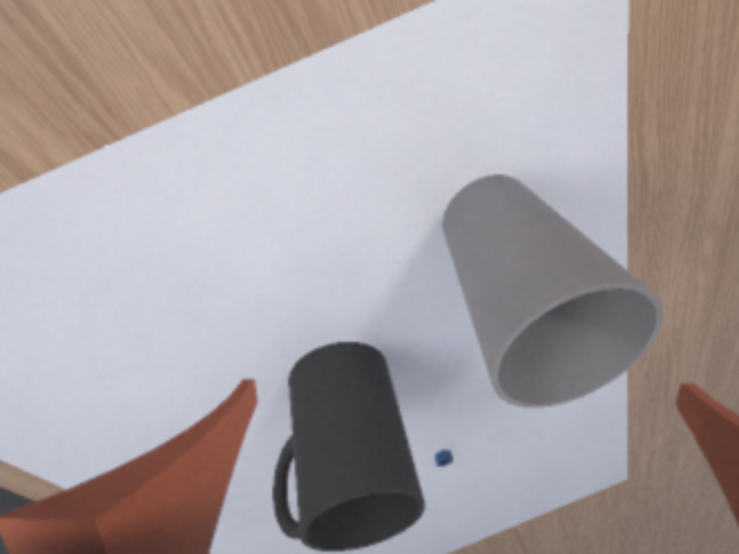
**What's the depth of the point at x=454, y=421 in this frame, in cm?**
42.8 centimetres.

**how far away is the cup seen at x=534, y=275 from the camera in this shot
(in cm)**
19.0 centimetres.

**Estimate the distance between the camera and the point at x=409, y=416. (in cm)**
40.8 centimetres.

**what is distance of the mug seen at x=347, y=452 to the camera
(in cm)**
26.9 centimetres.

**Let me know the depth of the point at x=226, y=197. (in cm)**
24.4 centimetres.

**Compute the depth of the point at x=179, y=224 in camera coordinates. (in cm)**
24.9 centimetres.

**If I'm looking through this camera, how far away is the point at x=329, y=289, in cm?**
29.6 centimetres.

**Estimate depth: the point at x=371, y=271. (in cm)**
29.3 centimetres.

